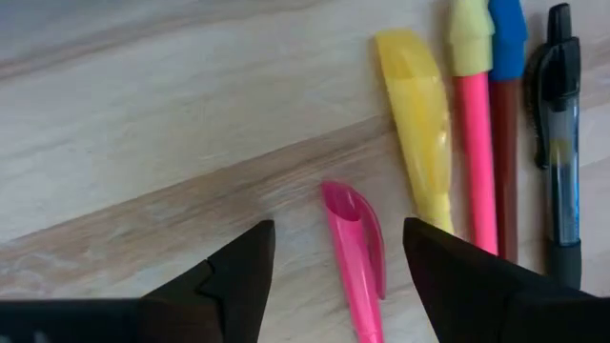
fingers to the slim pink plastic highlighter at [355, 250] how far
0.010 m
